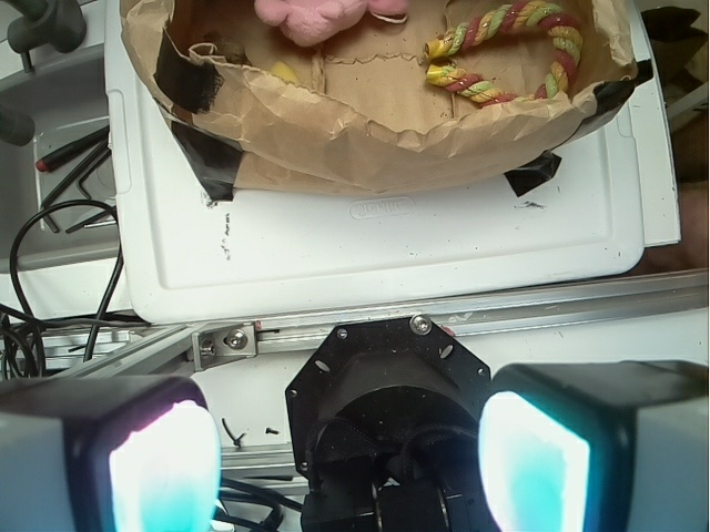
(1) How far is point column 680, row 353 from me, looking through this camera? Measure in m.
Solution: It's 0.277 metres away.
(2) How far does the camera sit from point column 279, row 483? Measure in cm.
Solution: 27.5 centimetres.
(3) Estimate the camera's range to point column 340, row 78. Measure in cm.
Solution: Maybe 27.2 centimetres.
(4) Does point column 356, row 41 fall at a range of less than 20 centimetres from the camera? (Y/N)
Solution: N.
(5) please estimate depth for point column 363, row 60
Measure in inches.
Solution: It's roughly 10.7 inches from the lens.
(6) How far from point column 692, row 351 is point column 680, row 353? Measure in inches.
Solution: Around 0.5 inches, point to point.
